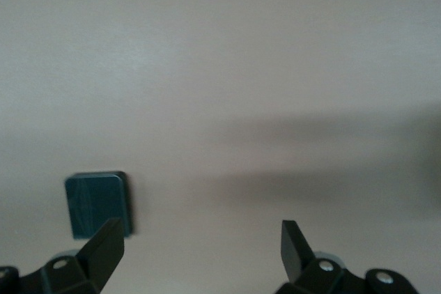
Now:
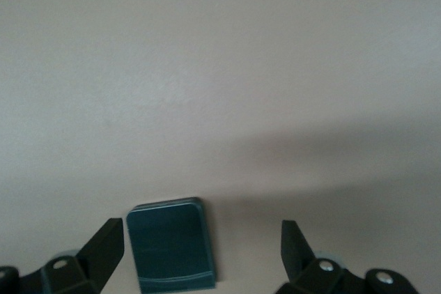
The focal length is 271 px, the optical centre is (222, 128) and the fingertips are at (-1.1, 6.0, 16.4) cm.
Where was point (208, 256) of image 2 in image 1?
[125, 216]
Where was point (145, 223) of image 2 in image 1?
[81, 188]
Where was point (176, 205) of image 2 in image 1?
[104, 177]
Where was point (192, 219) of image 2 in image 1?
[115, 188]
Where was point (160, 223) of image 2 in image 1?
[91, 189]
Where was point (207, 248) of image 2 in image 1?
[124, 210]
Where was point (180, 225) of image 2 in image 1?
[106, 191]
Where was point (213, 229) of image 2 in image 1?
[132, 198]
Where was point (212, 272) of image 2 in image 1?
[126, 227]
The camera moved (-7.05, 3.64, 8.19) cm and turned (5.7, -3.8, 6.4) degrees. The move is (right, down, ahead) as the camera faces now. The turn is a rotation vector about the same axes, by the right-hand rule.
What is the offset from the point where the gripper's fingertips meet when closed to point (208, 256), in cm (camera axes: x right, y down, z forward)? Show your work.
In image 1: (125, 216)
Lens distortion: small
Corrected for the turn = (125, 216) rotated by (-5.7, 3.8, -6.4) degrees = (153, 254)
Parallax in x = 153 − 208 = -55 px
Pixels from centre = 153 − 222 = -69 px
Depth = (focal length × move right − pixels from centre × move ahead) ÷ parallax = (271 × (-7.05) − (-69) × 8.19) ÷ (-55) = (-1910.55 − (-565.11)) ÷ (-55) = -1345.44 ÷ (-55) = 24.5 cm
Right of the camera = (x − centre x) × depth ÷ focal length = (208 − 222) × 24.5 ÷ 271 = -1.3 cm
Down from the camera = (y − centre y) × depth ÷ focal length = (256 − 128) × 24.5 ÷ 271 = 11.6 cm
Offset = (right, down, depth) − fingertips = (-1.3, 11.6, 24.5) − (-1.1, 6.0, 16.4) = (-0.2, 5.6, 8.1) cm
Between the fingers? no
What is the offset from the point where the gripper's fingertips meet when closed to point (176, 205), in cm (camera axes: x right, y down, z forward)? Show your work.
In image 1: (104, 177)
Lens distortion: small
Corrected for the turn = (104, 177) rotated by (-5.7, 3.8, -6.4) degrees = (130, 216)
Parallax in x = 130 − 176 = -46 px
Pixels from centre = 130 − 222 = -92 px
Depth = (focal length × move right − pixels from centre × move ahead) ÷ parallax = (271 × (-7.05) − (-92) × 8.19) ÷ (-46) = (-1910.55 − (-753.48)) ÷ (-46) = -1157.07 ÷ (-46) = 25.2 cm
Right of the camera = (x − centre x) × depth ÷ focal length = (176 − 222) × 25.2 ÷ 271 = -4.3 cm
Down from the camera = (y − centre y) × depth ÷ focal length = (205 − 128) × 25.2 ÷ 271 = 7.2 cm
Offset = (right, down, depth) − fingertips = (-4.3, 7.2, 25.2) − (-1.1, 6.0, 16.4) = (-3.2, 1.2, 8.8) cm
Between the fingers? no
